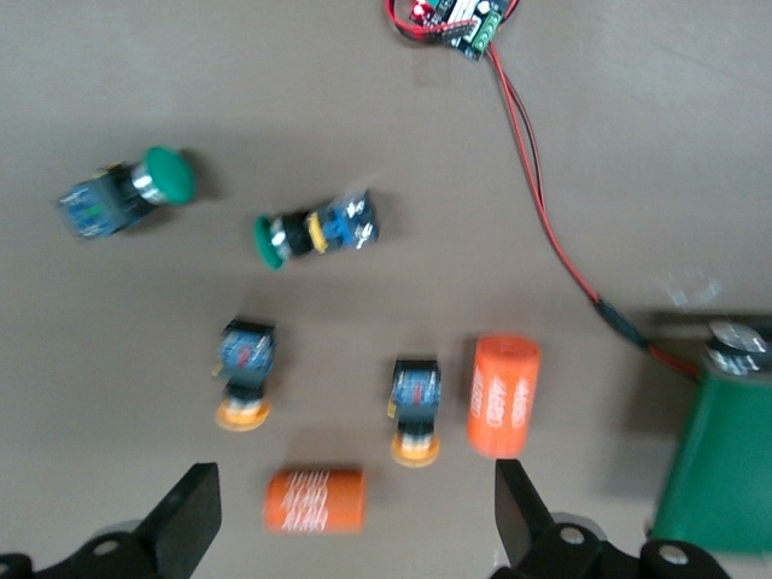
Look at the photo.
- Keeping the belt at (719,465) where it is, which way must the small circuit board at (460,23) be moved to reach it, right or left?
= right
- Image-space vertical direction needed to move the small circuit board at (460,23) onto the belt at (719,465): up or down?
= down
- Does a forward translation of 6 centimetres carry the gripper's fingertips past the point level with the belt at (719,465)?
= no
